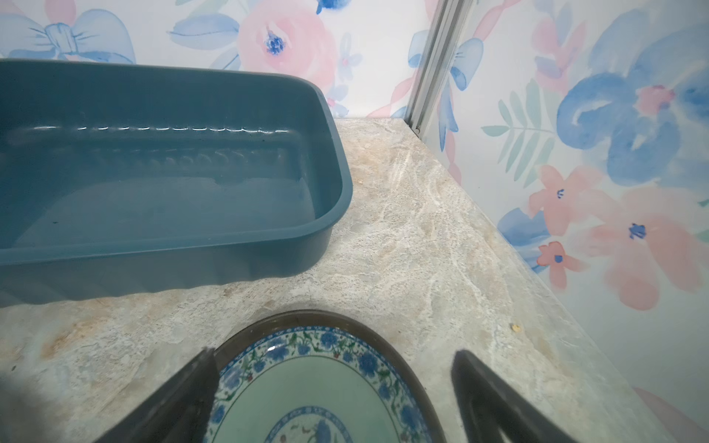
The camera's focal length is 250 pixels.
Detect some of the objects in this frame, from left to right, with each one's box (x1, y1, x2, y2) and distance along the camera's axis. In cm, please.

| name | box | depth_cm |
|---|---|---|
| blue plastic tub | [0, 60, 352, 305] | 25.4 |
| blue floral plate | [204, 311, 445, 443] | 16.2 |

